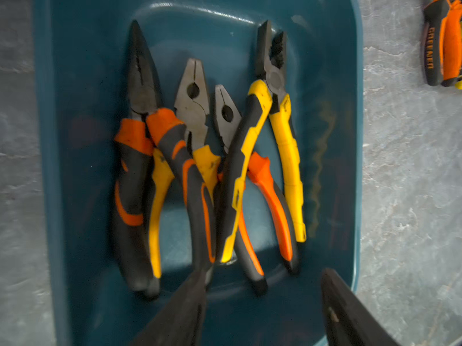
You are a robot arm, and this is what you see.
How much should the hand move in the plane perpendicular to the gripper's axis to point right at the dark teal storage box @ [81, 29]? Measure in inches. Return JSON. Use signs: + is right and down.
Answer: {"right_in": -3.4, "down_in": -4.0}
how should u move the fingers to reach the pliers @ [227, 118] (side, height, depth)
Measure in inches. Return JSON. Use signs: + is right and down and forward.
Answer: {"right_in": -1.0, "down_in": -2.1, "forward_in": 3.6}
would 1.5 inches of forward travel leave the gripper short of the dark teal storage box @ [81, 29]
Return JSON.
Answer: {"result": true}
